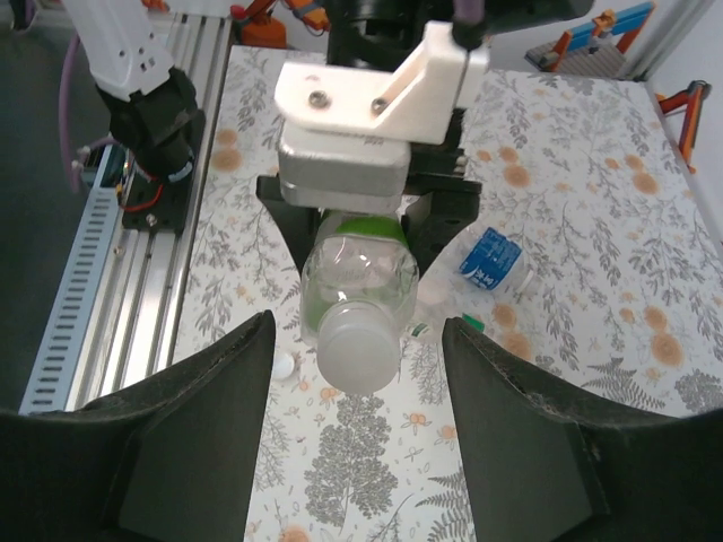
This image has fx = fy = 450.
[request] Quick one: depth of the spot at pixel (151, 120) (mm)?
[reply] ~454 mm
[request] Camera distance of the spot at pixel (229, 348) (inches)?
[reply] ~4.3 in
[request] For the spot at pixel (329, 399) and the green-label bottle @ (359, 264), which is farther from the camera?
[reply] The spot at pixel (329, 399)
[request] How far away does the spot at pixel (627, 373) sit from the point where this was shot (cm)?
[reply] ~51.7 cm
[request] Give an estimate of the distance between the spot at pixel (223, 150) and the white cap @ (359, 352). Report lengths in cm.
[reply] ~50.6 cm
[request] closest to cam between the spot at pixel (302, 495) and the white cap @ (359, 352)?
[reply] The white cap @ (359, 352)
